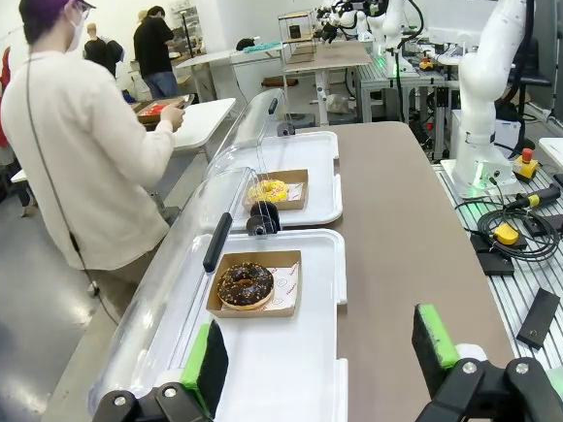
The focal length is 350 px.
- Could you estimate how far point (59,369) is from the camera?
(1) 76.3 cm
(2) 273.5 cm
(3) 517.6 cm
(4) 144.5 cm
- 4
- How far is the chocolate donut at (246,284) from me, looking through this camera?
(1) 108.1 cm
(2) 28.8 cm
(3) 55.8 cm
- 3
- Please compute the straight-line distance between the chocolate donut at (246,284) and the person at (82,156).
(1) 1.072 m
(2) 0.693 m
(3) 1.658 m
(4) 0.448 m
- 4
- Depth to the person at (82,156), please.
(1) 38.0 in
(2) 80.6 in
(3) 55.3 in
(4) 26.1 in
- 4
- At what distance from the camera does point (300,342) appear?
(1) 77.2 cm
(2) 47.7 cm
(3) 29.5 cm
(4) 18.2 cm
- 2
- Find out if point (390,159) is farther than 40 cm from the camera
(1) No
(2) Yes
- 2
